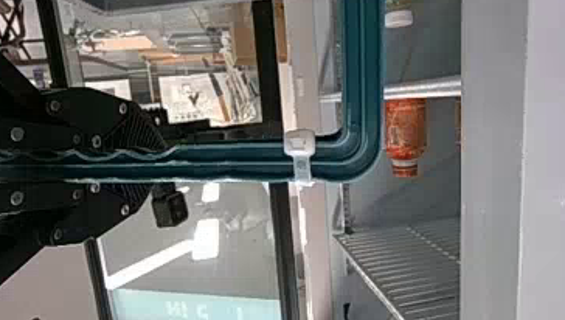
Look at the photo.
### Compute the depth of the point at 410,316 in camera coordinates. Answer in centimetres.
43 centimetres

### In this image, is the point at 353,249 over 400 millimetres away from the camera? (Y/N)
Y

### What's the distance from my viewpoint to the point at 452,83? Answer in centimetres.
25 centimetres

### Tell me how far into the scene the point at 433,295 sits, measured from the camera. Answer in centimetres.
49 centimetres

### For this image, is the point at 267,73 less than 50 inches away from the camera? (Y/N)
Y

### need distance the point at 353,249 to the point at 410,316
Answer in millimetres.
220 millimetres

